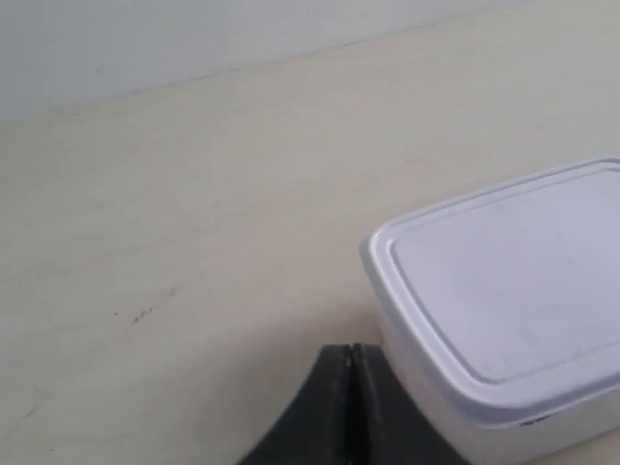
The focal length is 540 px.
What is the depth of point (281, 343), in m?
0.329
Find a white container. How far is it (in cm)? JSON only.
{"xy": [542, 296], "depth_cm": 25.8}
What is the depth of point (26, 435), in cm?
29.7
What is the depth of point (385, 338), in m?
0.317
